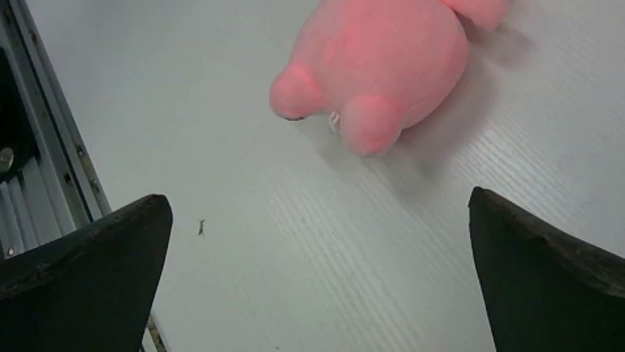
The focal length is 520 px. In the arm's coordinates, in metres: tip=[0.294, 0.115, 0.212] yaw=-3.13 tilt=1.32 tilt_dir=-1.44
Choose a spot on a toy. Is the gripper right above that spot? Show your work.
Toy: pixel (378, 57)
Where the gripper would land: (465, 288)
Offset right in the picture ≈ -0.021 m
Offset up in the picture ≈ 0.121 m
Picture right, in the arm's axes = (cos(yaw), sin(yaw)) = (cos(-3.13), sin(-3.13)) = (-1.000, -0.012)
Picture up, in the arm's axes = (-sin(yaw), cos(yaw)) = (0.012, -1.000)
Move = offset right × picture right + offset up × picture up = -0.021 × (-1.000, -0.012) + 0.121 × (0.012, -1.000) = (0.022, -0.121) m
Goal = tip + move = (0.294, 0.115) + (0.022, -0.121) = (0.316, -0.006) m
Length of the move = √(0.022² + (-0.121)²) = 0.123 m
Lined up (within 0.02 m)? 0.123 ≥ 0.02, so no
